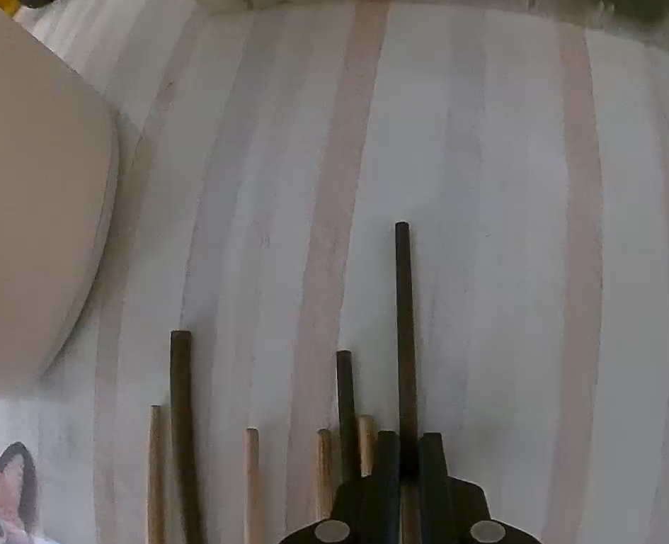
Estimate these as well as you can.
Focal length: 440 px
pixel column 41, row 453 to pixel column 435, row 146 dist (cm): 20.2
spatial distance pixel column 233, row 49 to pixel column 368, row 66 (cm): 6.1
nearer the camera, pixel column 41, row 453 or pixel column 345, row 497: pixel column 345, row 497
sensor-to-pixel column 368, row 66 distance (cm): 15.1
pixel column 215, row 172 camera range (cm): 15.4
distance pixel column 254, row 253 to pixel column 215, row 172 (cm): 3.7
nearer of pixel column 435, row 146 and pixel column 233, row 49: pixel column 435, row 146
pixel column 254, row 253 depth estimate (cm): 14.3
